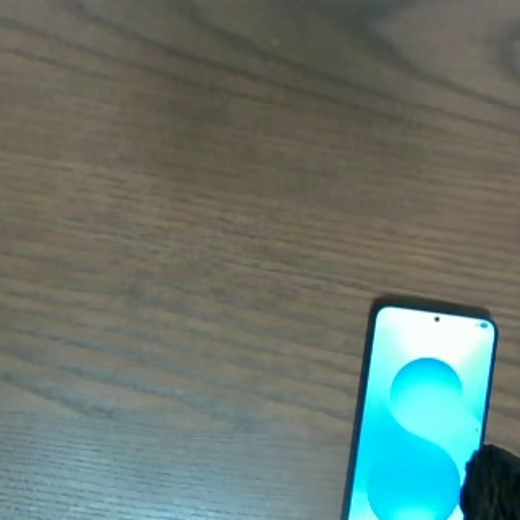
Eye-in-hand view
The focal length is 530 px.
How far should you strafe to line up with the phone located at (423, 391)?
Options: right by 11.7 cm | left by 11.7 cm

right by 11.7 cm

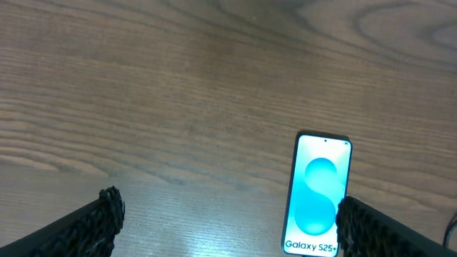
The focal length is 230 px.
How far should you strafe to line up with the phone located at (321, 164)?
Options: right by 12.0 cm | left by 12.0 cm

right by 12.0 cm

